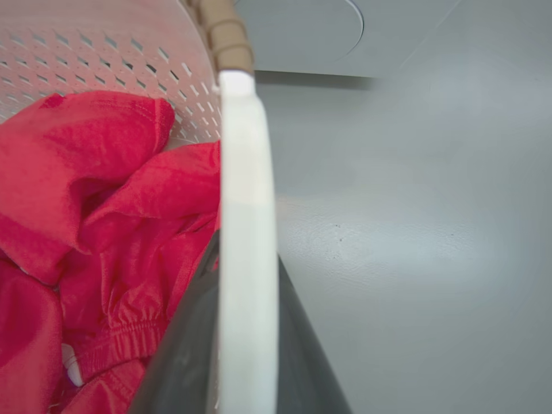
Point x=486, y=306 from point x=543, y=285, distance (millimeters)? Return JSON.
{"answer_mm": 53}
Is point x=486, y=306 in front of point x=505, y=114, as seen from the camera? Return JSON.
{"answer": true}
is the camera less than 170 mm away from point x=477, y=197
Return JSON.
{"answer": false}
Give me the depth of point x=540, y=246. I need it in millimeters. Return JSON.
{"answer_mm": 245}
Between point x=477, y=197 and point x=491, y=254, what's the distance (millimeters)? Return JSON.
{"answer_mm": 49}
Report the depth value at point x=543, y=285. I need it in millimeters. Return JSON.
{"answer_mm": 234}
